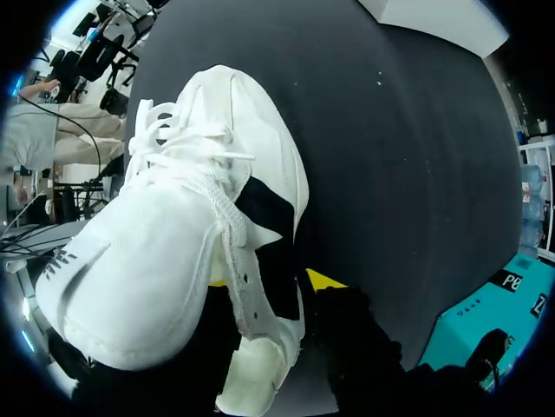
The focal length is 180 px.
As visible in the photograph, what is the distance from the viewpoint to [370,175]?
15.0 cm

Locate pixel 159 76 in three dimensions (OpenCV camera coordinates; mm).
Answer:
(-183, -197, 183)

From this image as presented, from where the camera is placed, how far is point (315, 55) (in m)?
0.149

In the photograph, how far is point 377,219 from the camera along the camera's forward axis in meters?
0.152

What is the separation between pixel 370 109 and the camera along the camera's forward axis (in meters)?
0.145

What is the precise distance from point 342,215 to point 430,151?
12.1cm

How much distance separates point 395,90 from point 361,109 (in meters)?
0.055

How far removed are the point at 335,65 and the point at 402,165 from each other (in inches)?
4.90

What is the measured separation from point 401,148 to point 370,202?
0.063 m

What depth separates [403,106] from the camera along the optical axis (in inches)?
5.44

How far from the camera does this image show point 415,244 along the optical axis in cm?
14.6

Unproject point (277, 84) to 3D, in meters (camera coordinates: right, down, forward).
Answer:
(-0.002, -0.122, 0.158)

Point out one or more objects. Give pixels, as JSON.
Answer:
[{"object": "shoe", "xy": [173, 226]}]

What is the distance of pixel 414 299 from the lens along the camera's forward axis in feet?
0.485

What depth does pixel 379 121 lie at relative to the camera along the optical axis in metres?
0.145
